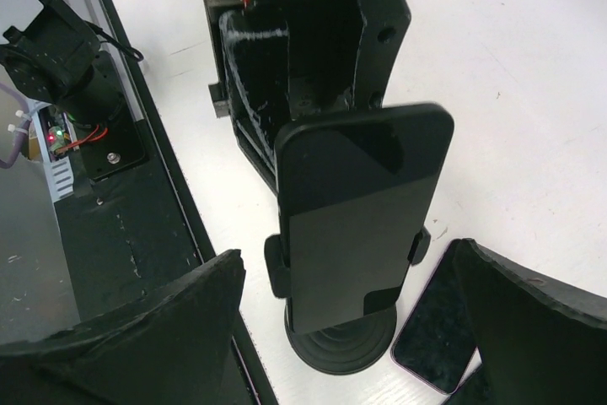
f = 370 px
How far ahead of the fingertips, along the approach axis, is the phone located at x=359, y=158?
0.020 meters
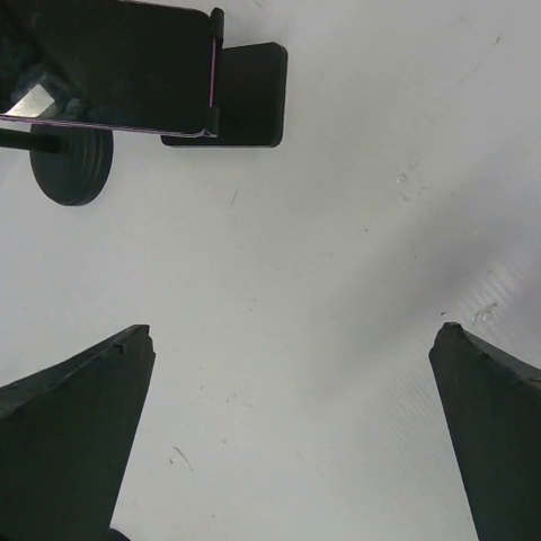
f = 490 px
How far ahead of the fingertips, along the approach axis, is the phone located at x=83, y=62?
0.178 meters
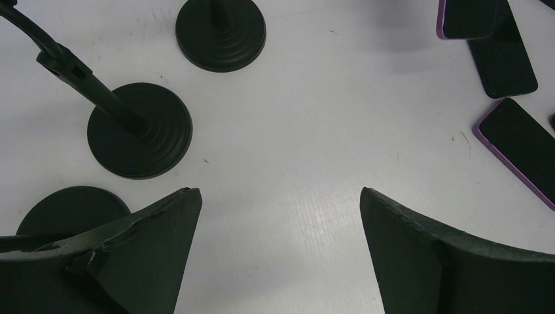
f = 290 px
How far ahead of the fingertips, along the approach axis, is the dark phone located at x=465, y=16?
0.216 meters
